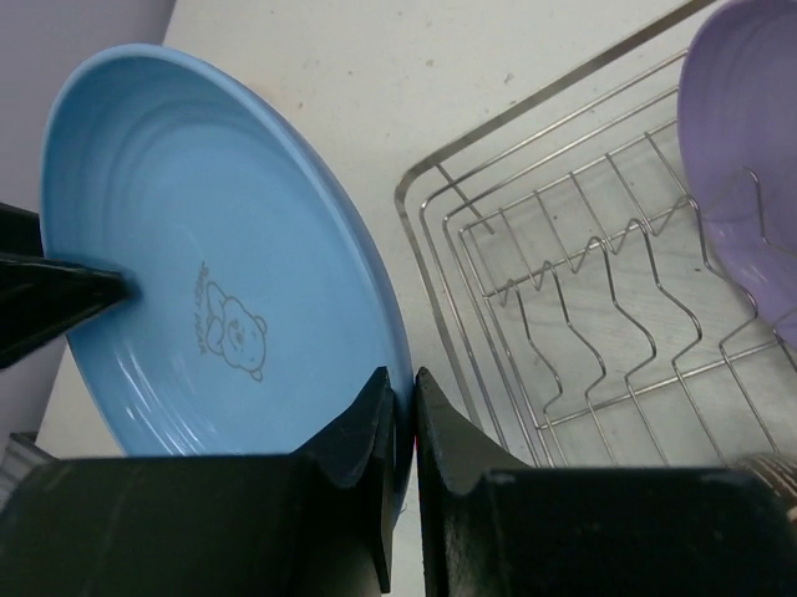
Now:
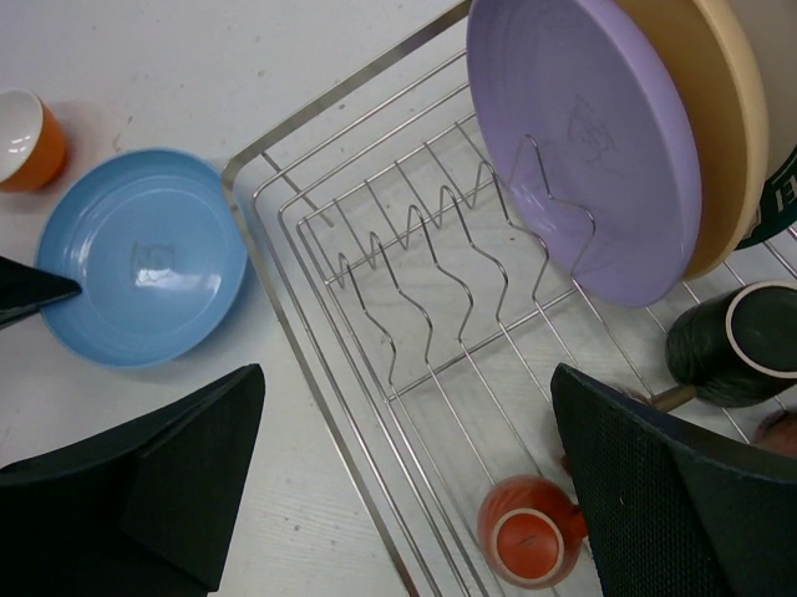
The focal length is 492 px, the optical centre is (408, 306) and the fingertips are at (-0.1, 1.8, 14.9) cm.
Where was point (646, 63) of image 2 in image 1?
out of view
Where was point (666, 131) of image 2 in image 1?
out of view
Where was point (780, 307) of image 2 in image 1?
out of view
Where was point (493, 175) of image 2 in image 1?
[696, 210]
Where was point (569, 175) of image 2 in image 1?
[788, 216]
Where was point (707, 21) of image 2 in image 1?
out of view
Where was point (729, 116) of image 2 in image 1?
out of view
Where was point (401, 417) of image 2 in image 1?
[551, 445]
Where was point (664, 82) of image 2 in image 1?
out of view
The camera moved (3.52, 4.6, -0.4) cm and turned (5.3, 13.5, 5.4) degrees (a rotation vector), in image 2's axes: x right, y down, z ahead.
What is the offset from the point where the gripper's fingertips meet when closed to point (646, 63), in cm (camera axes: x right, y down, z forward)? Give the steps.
Same point in image 1: out of view, so can't triangulate
Estimated depth ≈ 18.9 cm
Right of the camera ≈ 9.3 cm
Down from the camera ≈ -9.5 cm
From the fingertips = (right, down, depth) − fingertips = (9.3, -9.5, 18.9) − (-0.1, 1.8, 14.9) = (9.4, -11.3, 4.0) cm
Would closing now pinch that exact spot? no
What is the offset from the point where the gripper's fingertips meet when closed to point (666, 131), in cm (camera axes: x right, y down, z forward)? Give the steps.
Same point in image 1: out of view, so can't triangulate
Estimated depth ≈ 19.1 cm
Right of the camera ≈ 10.2 cm
Down from the camera ≈ -6.9 cm
From the fingertips = (right, down, depth) − fingertips = (10.2, -6.9, 19.1) − (-0.1, 1.8, 14.9) = (10.3, -8.7, 4.2) cm
Would closing now pinch that exact spot? no
